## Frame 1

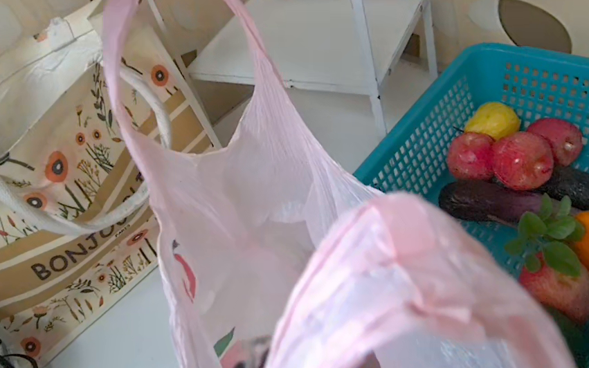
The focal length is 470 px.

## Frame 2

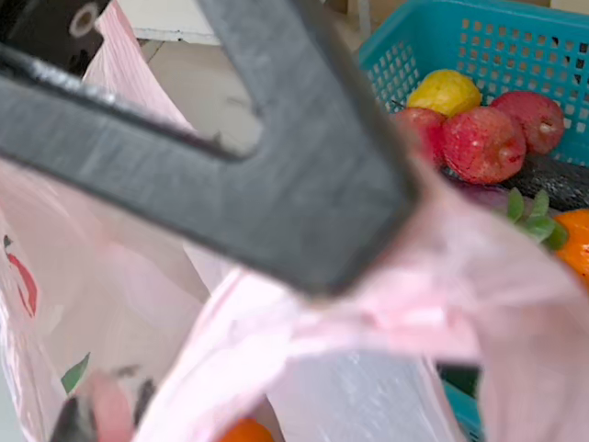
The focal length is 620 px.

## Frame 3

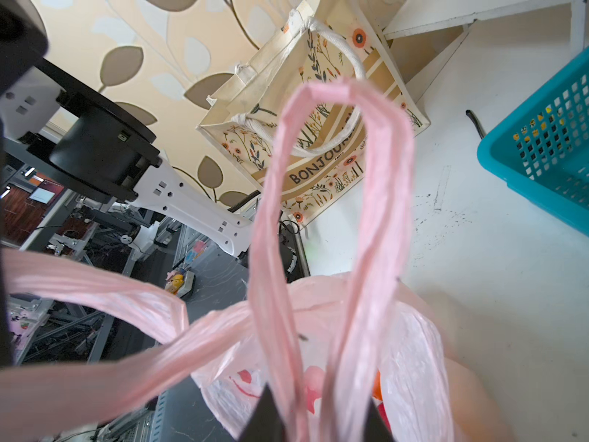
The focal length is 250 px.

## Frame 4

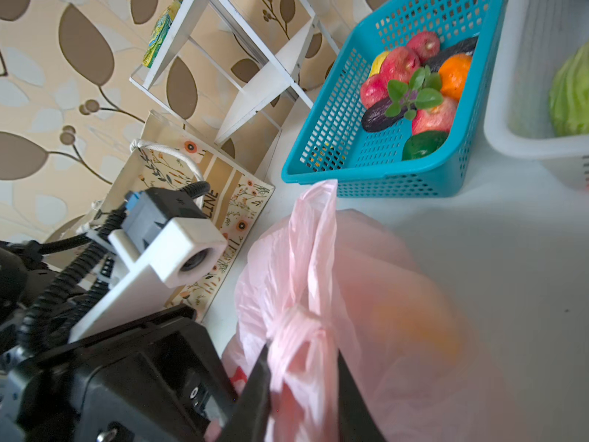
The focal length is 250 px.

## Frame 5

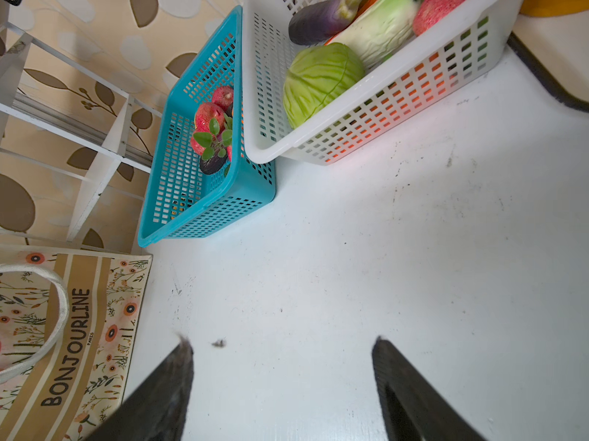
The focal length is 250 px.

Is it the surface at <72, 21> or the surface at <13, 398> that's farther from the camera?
the surface at <72, 21>

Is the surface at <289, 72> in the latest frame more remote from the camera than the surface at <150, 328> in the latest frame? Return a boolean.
false

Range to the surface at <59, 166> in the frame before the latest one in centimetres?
58.7 cm

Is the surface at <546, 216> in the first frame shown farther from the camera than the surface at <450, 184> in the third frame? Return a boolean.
true

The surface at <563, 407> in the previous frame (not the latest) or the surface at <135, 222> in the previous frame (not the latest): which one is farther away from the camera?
the surface at <563, 407> in the previous frame (not the latest)

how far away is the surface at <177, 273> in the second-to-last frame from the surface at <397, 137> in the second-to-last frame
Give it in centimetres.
38.6 cm

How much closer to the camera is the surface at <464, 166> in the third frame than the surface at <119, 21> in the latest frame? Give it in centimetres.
9.0 cm

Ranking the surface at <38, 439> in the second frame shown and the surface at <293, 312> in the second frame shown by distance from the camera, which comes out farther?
the surface at <38, 439> in the second frame shown

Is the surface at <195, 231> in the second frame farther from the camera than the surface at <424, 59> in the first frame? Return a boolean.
false

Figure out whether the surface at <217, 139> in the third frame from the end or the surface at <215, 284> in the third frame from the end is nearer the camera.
the surface at <217, 139> in the third frame from the end

